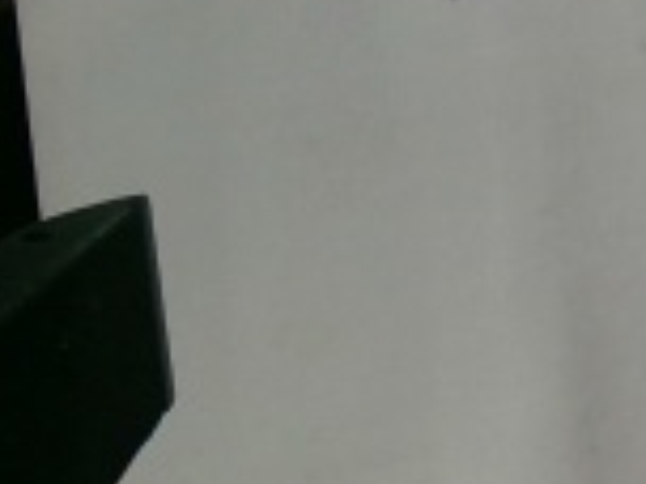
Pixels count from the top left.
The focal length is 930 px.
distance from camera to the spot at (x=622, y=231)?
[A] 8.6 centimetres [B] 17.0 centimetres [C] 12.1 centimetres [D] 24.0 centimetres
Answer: D
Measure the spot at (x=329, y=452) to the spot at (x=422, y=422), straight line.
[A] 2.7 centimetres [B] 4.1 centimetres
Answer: A
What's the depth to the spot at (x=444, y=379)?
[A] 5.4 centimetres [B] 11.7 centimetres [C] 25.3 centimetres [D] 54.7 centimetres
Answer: C
